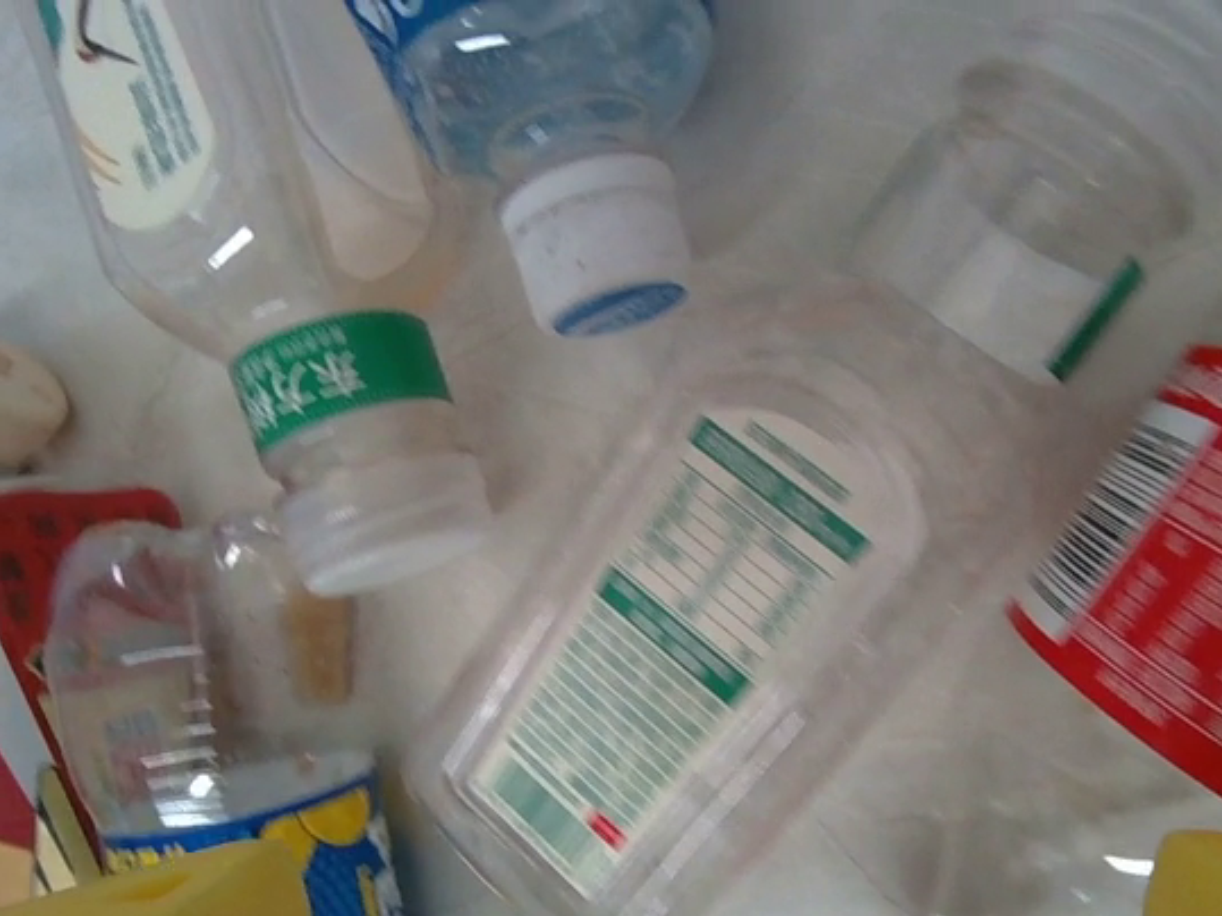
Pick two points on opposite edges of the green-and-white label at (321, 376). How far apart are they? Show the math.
True size ≈ 3.7 cm
Endpoints: (241, 398), (433, 347)
Size in pixels = √((433 - 241)² + (398 - 347)²) = 199 px
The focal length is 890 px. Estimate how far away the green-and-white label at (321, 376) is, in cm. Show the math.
Depth = focal length · true size / size in pixels = 890 · 3.7 / 199 = 16.5 cm
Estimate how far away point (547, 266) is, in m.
0.149
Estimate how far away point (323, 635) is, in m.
0.215
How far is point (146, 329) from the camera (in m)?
0.247
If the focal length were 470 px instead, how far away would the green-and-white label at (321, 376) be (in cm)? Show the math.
Depth = focal length · true size / size in pixels = 470 · 3.7 / 199 = 8.7 cm
